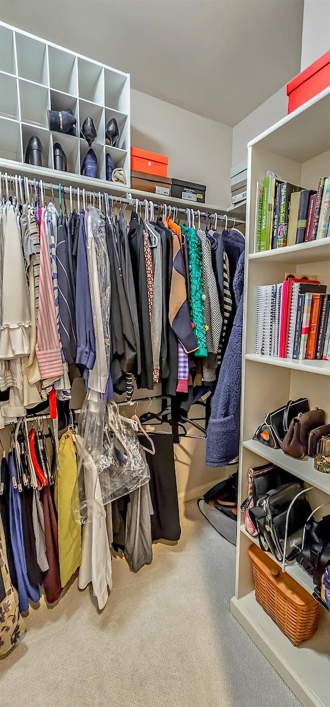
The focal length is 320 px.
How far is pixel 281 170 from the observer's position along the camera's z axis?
1.28m

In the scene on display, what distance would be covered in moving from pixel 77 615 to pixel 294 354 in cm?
152

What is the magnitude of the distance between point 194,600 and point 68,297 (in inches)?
60.8

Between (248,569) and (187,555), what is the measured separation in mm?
456

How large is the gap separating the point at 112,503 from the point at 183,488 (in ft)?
2.41

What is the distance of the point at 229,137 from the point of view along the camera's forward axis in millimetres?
2230

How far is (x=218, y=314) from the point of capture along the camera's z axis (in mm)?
1574

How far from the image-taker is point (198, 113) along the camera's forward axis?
6.82ft

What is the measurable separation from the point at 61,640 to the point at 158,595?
0.46 meters

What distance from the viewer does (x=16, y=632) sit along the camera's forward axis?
1306 millimetres

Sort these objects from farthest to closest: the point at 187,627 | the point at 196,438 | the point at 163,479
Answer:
the point at 196,438 > the point at 163,479 > the point at 187,627

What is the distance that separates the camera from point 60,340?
4.31 feet

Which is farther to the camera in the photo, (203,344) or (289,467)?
(203,344)

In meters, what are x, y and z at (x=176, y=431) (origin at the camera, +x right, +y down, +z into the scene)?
(0.07, 0.47, 1.94)

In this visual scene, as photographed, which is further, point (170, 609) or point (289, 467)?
point (170, 609)

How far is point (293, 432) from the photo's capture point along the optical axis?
3.67ft

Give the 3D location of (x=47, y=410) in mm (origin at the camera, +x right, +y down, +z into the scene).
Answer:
(-589, 285, 1587)

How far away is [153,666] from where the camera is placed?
125 centimetres

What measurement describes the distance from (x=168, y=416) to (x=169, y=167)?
160 cm

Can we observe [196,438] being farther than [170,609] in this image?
Yes

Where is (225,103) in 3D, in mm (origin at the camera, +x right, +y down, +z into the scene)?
(375, -1551, 1969)

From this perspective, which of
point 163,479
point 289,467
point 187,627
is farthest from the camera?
point 163,479

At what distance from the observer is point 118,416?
63.7 inches
